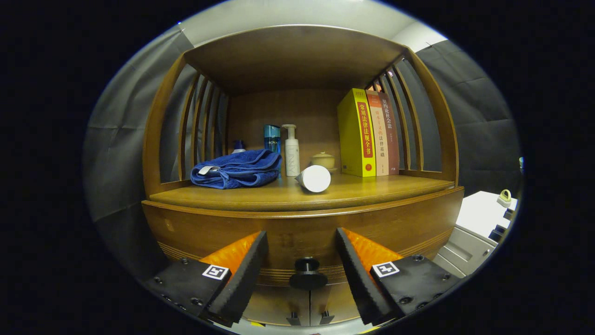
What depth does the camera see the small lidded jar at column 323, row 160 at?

It's about 45.5 cm away.

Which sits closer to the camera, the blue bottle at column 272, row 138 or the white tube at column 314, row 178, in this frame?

Looks like the white tube.

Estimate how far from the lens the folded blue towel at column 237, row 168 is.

27.1 cm from the camera.

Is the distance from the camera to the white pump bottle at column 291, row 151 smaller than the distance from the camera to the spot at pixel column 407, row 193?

No

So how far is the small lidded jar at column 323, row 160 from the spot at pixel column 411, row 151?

Around 26.3 cm.

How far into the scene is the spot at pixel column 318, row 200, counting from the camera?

Somewhere near 16.9 cm.

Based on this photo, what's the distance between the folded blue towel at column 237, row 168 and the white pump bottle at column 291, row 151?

Close to 24.8 cm.

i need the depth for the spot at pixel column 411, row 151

33.1 cm, roughly.

